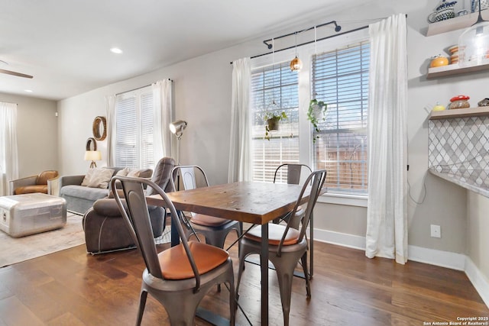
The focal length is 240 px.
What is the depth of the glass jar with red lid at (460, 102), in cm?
210.4
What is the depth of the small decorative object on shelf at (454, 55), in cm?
219.5
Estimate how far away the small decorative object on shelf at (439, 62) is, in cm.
220.7
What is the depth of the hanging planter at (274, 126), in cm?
293.0
